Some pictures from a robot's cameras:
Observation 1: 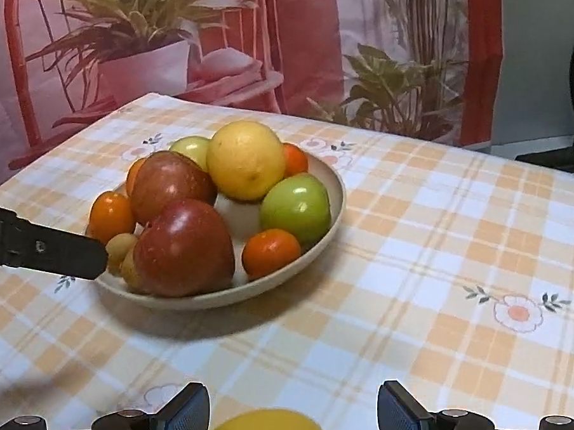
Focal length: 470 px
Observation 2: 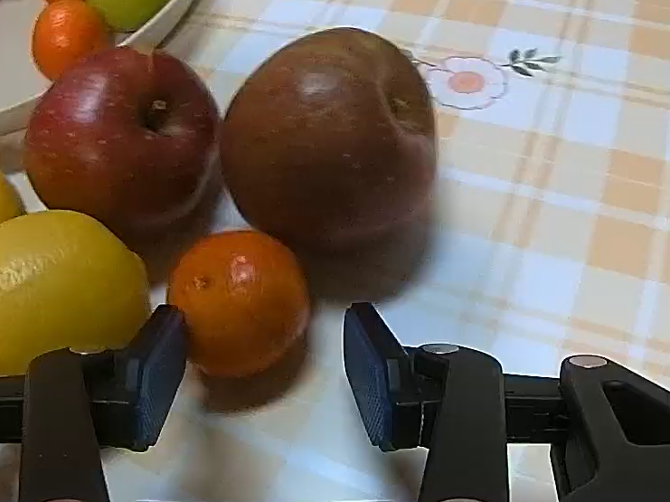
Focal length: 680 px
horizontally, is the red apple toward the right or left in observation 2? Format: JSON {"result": "left"}
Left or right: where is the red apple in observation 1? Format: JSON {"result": "left"}
